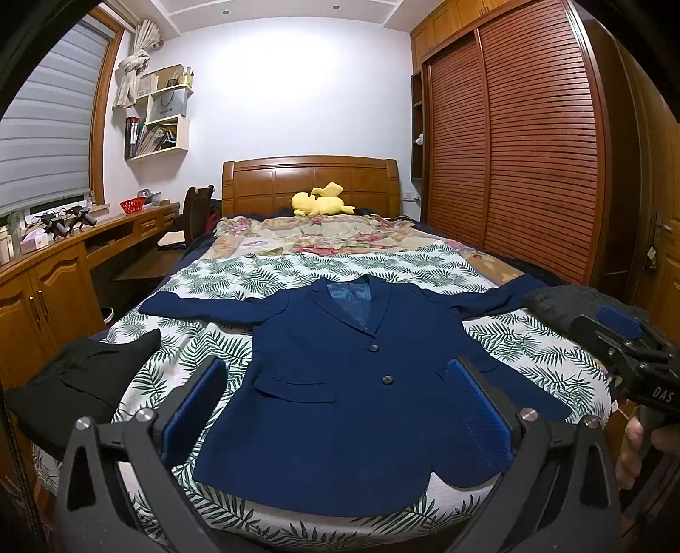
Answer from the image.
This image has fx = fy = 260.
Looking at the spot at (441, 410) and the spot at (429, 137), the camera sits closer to the spot at (441, 410).
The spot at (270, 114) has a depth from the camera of 1.8 m.
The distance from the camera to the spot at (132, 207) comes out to 1.4 m.
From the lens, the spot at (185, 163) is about 1.8 m away.
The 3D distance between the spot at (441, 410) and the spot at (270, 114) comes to 2.2 m.
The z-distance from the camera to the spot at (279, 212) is 1.8 m.
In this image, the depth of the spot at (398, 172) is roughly 2.1 m.
